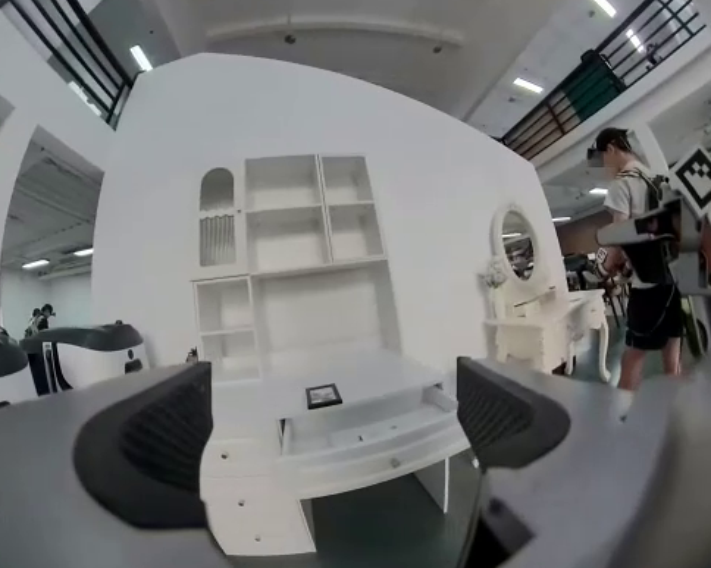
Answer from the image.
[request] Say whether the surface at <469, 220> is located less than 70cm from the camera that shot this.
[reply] no
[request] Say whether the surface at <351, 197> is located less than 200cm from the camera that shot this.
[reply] yes
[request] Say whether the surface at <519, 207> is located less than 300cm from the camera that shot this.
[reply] yes
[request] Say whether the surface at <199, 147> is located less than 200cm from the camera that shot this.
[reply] yes
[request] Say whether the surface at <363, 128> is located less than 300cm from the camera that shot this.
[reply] yes
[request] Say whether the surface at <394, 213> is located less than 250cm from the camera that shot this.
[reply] yes
